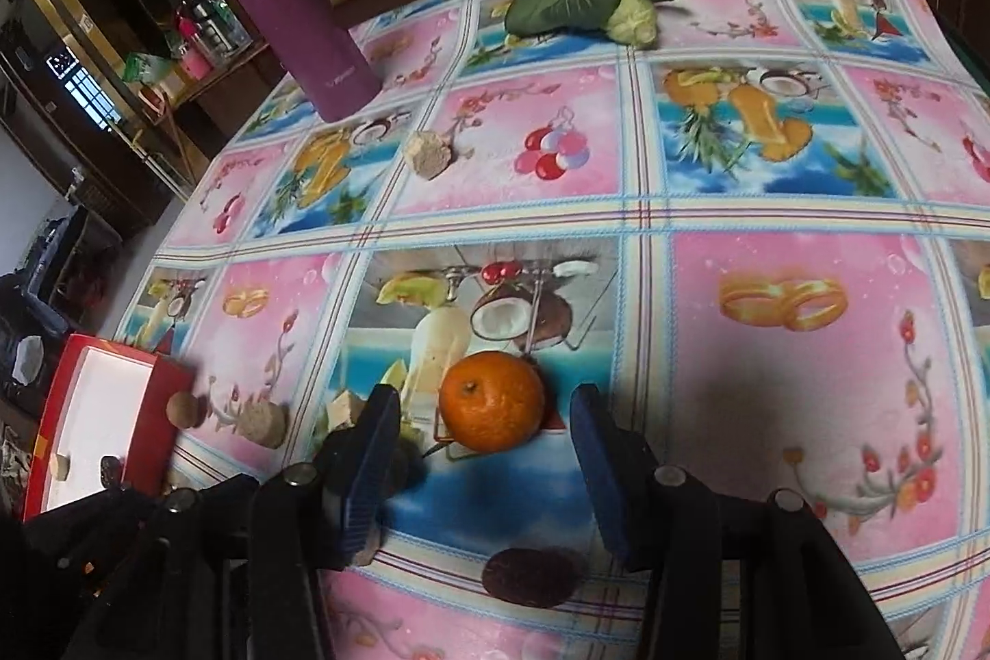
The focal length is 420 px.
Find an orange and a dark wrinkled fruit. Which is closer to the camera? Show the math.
Orange: at (493, 394), depth ≈ 11.9 cm
Dark wrinkled fruit: at (539, 579), depth ≈ 9.7 cm
Depths: 9.7 < 11.9
Closer to the camera: dark wrinkled fruit
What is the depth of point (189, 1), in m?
1.104
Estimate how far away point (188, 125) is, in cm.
153.2
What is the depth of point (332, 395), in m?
0.177
